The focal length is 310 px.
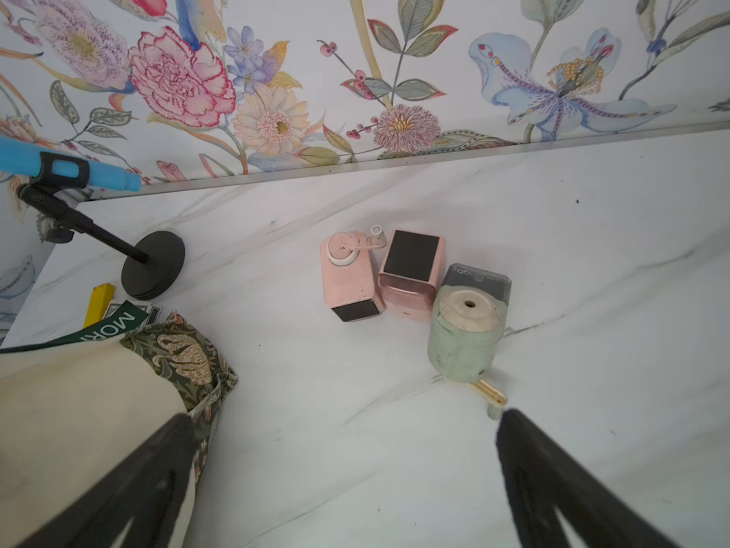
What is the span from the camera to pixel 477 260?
1.168 ft

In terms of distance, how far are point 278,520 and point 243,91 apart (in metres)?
0.45

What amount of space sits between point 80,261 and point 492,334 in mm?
693

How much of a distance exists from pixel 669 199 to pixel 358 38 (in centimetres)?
35.5

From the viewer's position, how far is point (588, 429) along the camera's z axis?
0.916 feet

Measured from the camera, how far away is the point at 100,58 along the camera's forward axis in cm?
34.7

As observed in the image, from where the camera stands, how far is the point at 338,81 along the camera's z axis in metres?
0.35

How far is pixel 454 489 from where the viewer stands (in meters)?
0.28

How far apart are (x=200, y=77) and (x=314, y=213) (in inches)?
8.29

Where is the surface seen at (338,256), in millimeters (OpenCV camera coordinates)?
(-29, -17, 316)

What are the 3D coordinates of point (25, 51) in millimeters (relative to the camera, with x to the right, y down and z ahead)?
(-436, -265, 347)

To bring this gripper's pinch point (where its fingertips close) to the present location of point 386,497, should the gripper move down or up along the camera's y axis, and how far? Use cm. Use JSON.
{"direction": "down", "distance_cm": 14.4}

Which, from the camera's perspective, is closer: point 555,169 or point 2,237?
point 555,169

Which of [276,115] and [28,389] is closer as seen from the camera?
[28,389]

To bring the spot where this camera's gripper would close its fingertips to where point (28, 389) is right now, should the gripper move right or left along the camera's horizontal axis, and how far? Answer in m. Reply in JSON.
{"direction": "left", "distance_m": 0.246}

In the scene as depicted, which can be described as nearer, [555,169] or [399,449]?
[399,449]

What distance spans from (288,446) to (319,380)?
0.229 feet

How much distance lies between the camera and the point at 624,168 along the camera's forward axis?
360 millimetres

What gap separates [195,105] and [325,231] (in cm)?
24.0

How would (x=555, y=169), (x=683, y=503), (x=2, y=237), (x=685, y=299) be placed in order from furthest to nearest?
(x=2, y=237), (x=555, y=169), (x=685, y=299), (x=683, y=503)

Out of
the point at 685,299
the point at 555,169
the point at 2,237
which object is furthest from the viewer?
the point at 2,237

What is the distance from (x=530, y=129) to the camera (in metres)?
0.40

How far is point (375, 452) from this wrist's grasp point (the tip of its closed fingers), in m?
0.24

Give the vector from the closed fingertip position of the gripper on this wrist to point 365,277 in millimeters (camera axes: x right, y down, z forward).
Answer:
(6, -44, 208)

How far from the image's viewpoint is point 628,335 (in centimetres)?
29.8

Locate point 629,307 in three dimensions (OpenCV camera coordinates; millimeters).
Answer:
(244, 28, 307)

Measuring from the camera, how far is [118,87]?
1.246ft
